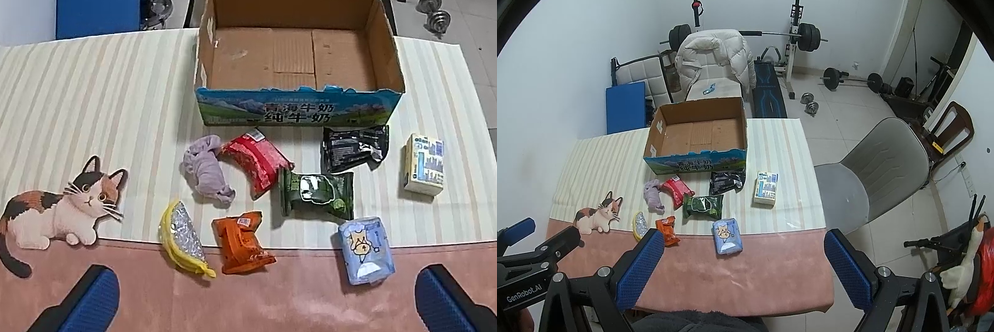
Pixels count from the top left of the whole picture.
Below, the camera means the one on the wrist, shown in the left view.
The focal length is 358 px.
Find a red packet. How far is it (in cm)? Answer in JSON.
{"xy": [257, 162], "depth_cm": 57.9}
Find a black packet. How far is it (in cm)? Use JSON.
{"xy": [352, 148], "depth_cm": 60.4}
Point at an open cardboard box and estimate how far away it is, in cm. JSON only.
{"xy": [298, 51], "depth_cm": 70.6}
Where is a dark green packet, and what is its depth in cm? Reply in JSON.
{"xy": [316, 194], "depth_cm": 54.1}
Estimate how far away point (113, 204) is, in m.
0.56
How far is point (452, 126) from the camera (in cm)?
64.8
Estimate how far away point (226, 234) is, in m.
0.52
